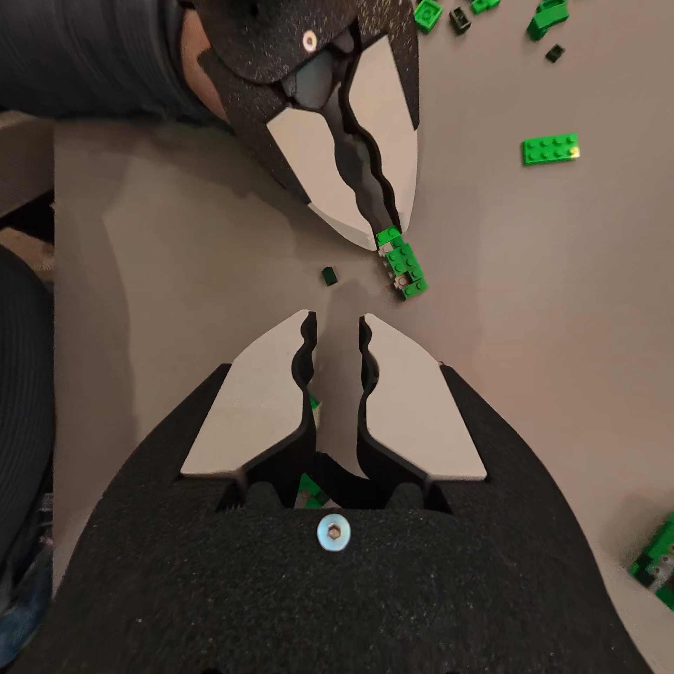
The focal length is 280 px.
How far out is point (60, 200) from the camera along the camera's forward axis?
0.229 meters

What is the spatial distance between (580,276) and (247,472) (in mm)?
226

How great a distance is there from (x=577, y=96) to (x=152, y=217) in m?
0.312

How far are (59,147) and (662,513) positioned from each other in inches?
19.83

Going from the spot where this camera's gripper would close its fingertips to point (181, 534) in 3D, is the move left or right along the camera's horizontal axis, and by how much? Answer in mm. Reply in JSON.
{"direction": "left", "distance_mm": 27}

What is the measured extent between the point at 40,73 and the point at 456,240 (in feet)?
1.017

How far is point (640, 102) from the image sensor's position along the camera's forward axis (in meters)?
0.183

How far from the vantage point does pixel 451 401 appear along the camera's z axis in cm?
8.1

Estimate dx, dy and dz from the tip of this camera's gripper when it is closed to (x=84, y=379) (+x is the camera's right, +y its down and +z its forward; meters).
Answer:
(-0.198, 0.043, 0.078)

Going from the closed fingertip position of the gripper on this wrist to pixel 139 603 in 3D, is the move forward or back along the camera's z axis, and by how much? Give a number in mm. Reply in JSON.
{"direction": "back", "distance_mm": 102}

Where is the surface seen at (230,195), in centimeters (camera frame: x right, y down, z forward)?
(-8.0, -10.7, 21.3)

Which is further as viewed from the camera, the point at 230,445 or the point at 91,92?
the point at 91,92

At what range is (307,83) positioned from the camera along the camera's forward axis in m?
0.145

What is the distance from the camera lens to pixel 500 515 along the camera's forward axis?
0.056 meters

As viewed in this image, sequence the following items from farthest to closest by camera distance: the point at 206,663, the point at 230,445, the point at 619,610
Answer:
the point at 619,610 → the point at 230,445 → the point at 206,663

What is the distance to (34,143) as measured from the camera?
0.964ft

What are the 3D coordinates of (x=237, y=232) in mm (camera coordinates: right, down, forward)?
(-75, -78, 212)

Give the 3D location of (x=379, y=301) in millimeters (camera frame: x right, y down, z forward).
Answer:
(30, -25, 198)

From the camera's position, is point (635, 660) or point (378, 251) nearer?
point (635, 660)

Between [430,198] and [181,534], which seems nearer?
[181,534]

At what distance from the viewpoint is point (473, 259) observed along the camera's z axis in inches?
7.56

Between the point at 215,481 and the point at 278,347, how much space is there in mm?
49

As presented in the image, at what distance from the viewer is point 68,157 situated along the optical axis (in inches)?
9.04

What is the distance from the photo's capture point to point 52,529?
219mm

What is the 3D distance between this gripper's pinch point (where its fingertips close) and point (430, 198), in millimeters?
121

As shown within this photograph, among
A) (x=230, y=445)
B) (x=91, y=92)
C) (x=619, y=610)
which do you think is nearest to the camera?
(x=230, y=445)

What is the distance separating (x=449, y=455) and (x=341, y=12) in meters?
0.171
